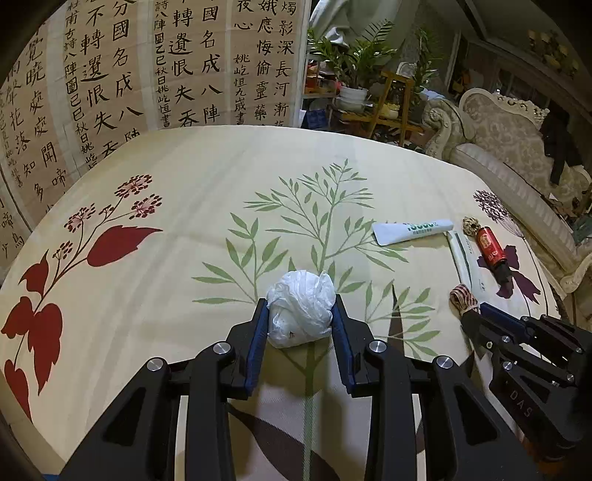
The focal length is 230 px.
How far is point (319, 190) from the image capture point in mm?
238

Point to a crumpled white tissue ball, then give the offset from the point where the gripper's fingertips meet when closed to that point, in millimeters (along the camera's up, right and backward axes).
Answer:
(300,313), offset (3, 1, 22)

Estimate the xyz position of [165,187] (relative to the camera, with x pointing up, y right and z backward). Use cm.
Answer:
(7.0, -15.5, -22.3)

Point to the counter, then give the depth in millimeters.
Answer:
(185, 259), 160 millimeters

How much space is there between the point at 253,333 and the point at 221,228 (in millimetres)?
120

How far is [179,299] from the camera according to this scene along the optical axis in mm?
137

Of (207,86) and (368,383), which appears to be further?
(207,86)

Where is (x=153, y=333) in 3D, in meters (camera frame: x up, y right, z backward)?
(-0.055, -0.094, -0.118)

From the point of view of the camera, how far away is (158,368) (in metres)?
0.06

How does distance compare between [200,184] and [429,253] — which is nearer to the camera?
[429,253]

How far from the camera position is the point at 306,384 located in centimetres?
11.2

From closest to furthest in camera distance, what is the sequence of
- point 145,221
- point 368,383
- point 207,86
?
point 368,383 → point 145,221 → point 207,86

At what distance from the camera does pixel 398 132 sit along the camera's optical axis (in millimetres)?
1115

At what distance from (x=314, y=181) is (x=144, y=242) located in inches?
7.43

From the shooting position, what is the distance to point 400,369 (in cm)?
6.4

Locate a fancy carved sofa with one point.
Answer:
(507, 133)

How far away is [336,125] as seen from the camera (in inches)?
52.69

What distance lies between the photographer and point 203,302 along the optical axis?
0.455ft

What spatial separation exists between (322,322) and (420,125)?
1.42 m

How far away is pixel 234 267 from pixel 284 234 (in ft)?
0.17
